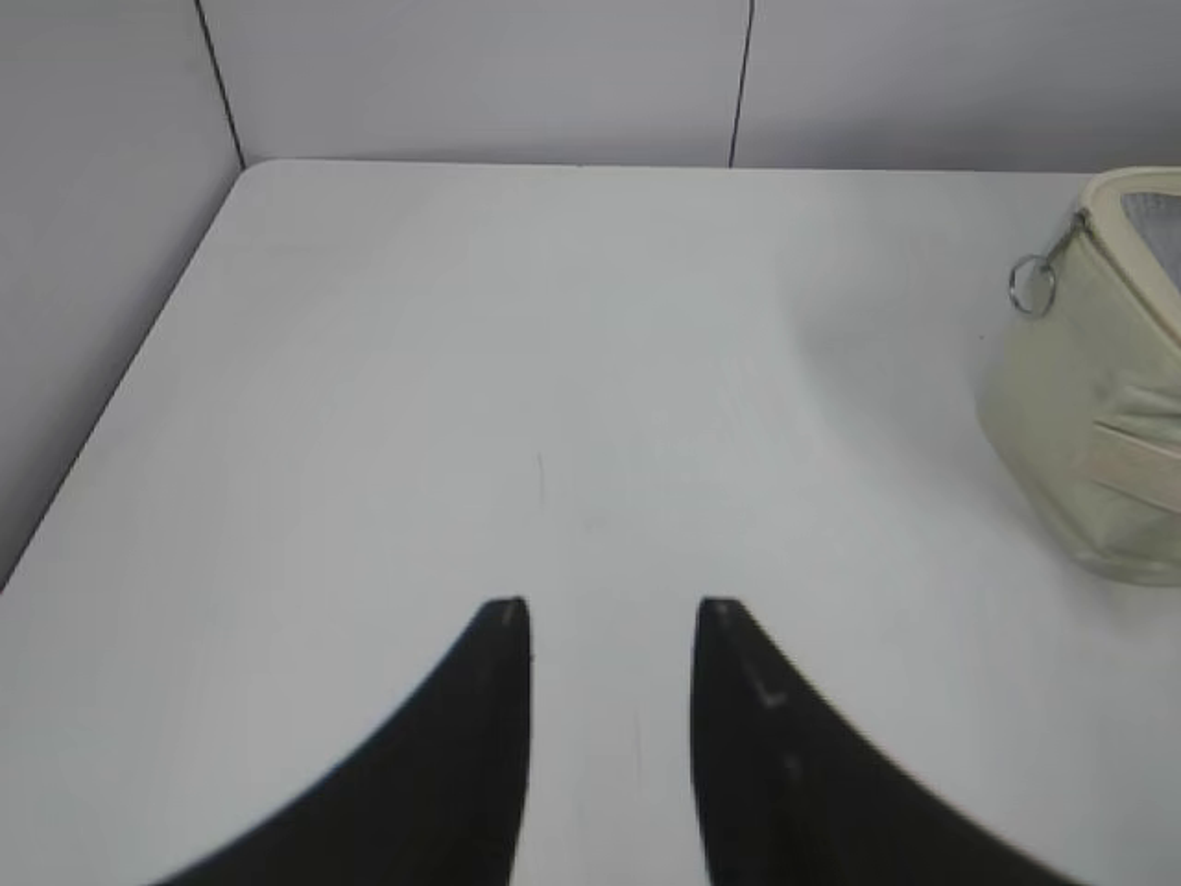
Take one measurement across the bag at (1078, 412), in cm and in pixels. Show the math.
Real size ≈ 16.2 cm
Edges: (1078, 198), (1078, 562)
Apparent size = 562 - 198 = 364 px
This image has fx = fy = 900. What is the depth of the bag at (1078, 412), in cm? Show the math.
Distance = focal length × real size / apparent size = 900 × 16.2 / 364 = 40.1 cm
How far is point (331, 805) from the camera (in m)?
0.072
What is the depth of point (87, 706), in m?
0.349
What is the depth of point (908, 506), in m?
0.429
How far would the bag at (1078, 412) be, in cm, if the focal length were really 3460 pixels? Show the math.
Distance = focal length × real size / apparent size = 3460 × 16.2 / 364 = 154.0 cm
